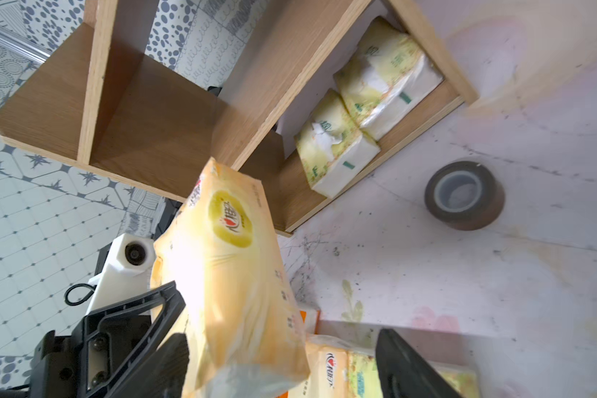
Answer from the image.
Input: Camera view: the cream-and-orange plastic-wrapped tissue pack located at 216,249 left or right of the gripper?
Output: left
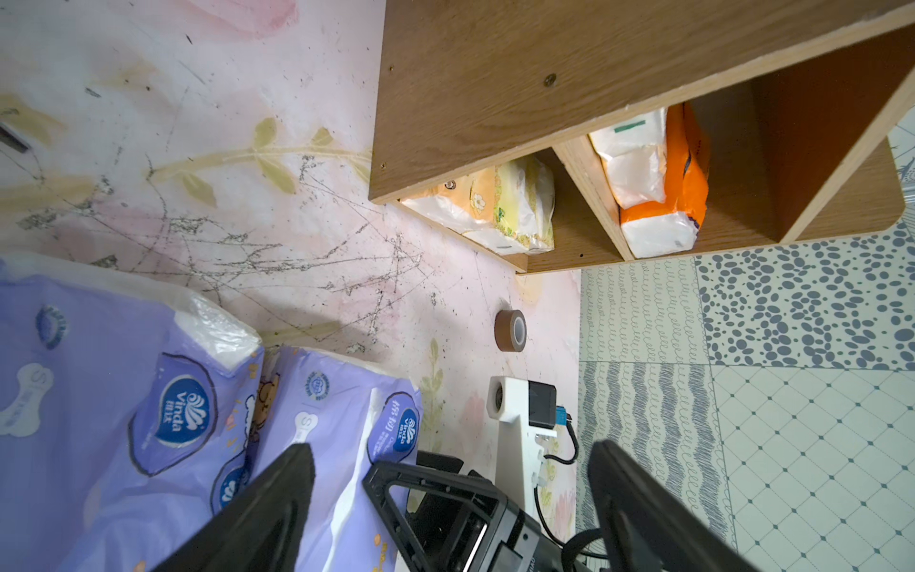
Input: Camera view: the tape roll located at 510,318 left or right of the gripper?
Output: right
